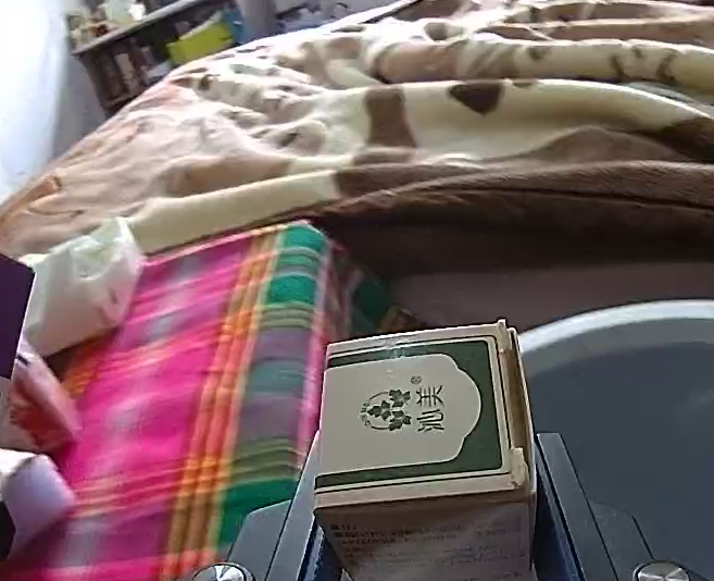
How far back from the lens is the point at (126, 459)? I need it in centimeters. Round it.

About 34 cm.

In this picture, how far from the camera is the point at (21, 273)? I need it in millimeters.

About 159 mm.

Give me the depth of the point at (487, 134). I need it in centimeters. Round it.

About 69 cm.

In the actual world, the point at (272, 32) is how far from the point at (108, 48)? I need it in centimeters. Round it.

About 66 cm.

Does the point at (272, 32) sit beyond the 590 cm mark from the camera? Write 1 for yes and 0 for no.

0

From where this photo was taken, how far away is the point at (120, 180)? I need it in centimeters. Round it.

About 100 cm.

